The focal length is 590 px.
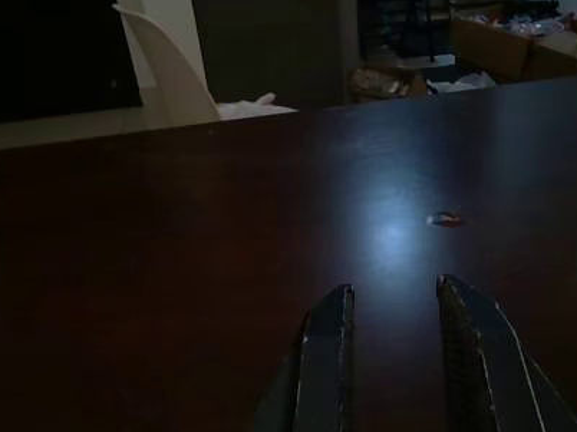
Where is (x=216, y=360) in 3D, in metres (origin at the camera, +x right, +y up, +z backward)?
(-0.038, -0.076, -0.310)

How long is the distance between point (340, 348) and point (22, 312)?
32.4 cm

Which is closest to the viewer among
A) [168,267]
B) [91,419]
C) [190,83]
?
[91,419]

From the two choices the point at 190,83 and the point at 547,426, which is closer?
the point at 547,426

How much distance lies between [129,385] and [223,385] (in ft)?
0.155

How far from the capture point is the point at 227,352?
0.314m

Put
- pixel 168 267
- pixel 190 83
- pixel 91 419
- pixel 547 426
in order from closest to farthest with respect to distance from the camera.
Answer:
pixel 547 426
pixel 91 419
pixel 168 267
pixel 190 83

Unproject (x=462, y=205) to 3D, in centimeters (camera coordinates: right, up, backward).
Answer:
(12.8, 0.7, -41.7)

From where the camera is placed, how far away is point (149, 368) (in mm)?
310

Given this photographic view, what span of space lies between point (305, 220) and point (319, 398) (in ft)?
1.127

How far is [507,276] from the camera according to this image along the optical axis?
1.134ft

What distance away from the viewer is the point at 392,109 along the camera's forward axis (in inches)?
23.30

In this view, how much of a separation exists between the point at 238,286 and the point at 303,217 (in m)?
0.084

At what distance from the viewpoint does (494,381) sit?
0.247 feet

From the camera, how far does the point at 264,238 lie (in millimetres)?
399

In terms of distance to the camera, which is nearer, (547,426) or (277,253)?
(547,426)

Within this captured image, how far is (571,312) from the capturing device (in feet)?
1.028

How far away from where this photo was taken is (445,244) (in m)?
0.379

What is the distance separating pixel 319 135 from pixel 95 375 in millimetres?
315

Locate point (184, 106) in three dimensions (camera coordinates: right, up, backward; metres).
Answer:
(-0.188, 0.199, -1.090)

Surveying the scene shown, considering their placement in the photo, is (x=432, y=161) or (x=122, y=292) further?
(x=432, y=161)

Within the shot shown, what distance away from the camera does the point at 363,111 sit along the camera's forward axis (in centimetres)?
59.7
